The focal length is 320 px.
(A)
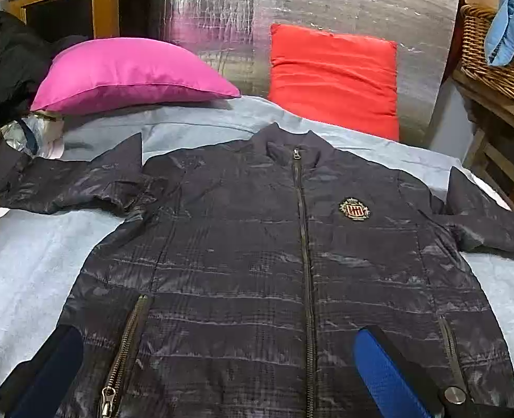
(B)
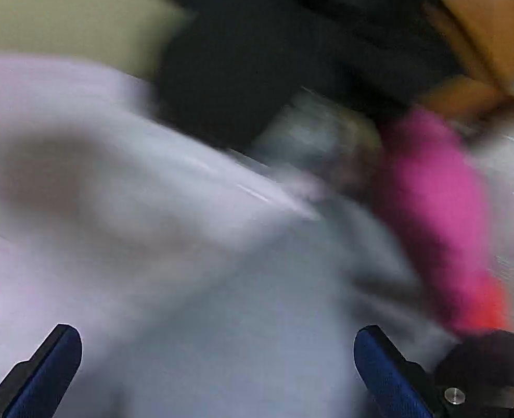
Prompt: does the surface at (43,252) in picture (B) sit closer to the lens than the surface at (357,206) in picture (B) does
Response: yes

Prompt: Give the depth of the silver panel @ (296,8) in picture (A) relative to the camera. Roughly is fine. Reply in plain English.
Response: That's 87 centimeters.

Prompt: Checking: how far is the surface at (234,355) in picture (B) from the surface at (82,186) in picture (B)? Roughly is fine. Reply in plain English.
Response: I get 17 centimeters.

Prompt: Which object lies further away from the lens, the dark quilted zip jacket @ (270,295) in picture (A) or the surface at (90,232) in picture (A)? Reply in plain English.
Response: The surface at (90,232) in picture (A), it's more distant.

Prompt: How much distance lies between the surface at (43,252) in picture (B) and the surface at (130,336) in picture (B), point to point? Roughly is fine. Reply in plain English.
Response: Just about 8 centimeters.

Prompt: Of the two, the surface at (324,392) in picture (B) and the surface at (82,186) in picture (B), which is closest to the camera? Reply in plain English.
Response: The surface at (82,186) in picture (B) sits closer.

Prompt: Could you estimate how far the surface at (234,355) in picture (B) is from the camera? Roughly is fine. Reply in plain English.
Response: Approximately 23 centimeters.

